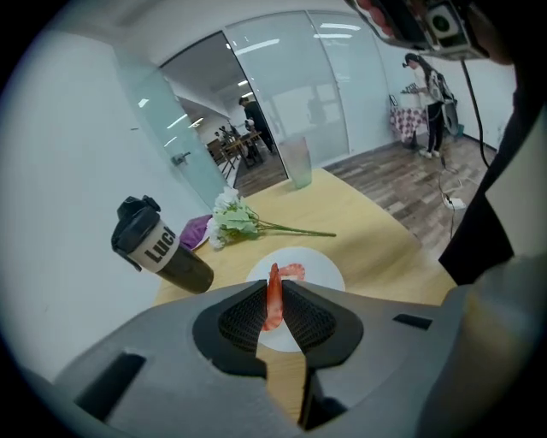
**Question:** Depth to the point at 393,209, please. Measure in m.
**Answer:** Depth: 1.023 metres.

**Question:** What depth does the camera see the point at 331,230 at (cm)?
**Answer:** Estimated at 23.9 centimetres.

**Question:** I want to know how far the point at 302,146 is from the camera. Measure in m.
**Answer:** Looks like 0.318 metres.

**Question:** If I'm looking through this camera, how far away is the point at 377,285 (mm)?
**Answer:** Its depth is about 139 millimetres.

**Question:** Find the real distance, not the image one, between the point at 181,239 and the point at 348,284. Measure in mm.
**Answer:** That's roughly 415 millimetres.

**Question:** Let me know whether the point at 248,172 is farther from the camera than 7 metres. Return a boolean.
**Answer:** False

